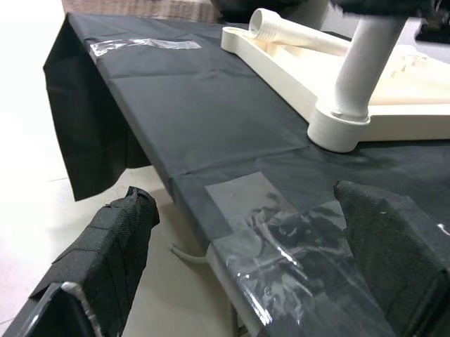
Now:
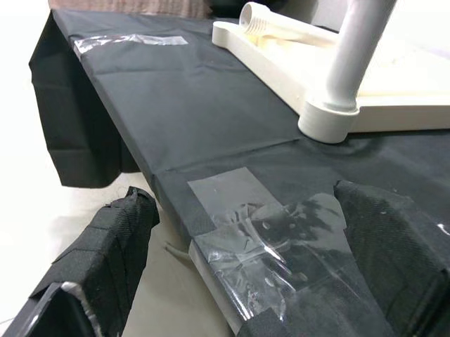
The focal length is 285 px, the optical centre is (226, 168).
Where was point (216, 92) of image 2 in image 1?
[229, 97]
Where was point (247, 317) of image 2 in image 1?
[266, 322]
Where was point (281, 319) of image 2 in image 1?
[299, 323]
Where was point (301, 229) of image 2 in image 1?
[316, 235]
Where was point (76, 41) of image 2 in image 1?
[92, 45]
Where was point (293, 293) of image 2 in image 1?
[311, 299]
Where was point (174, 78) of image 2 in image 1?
[187, 82]
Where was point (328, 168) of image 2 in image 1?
[342, 175]
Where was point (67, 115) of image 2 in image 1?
[79, 116]
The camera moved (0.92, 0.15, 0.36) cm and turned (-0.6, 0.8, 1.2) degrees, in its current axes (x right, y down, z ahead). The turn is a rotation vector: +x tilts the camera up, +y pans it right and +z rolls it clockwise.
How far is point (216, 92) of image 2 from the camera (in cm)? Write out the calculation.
In image 1: (229, 97)
Lens distortion: small
Without the rotation = (229, 97) rotated by (0.6, -0.8, -1.2) degrees = (224, 94)
Shift in x = 224 - 216 = 8 px, too small to triangulate
Depth by eye: about 33.4 cm
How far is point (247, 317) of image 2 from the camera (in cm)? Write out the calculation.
In image 1: (266, 322)
Lens distortion: small
Without the rotation = (266, 322) rotated by (0.6, -0.8, -1.2) degrees = (265, 317)
Shift in x = 265 - 247 = 18 px
Pixels from centre = 265 - 226 = 39 px
Depth = (focal length * move right - pixels from centre * move ahead) / shift = (285 * 0.92 - 39 * 0.36) / 18 = (262.2 - 14.04) / 18 = 248.16 / 18 = 13.8 cm
